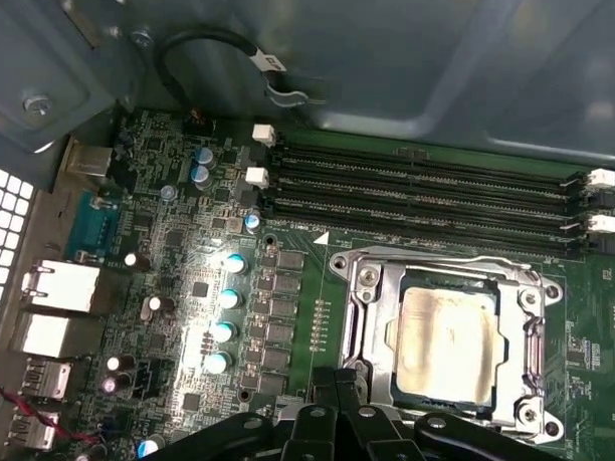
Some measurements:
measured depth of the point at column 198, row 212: 18.1 centimeters
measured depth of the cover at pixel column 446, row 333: 16.3 centimeters
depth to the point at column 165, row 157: 18.7 centimeters
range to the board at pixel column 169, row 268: 17.5 centimeters
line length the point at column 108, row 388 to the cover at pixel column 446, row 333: 13.6 centimeters
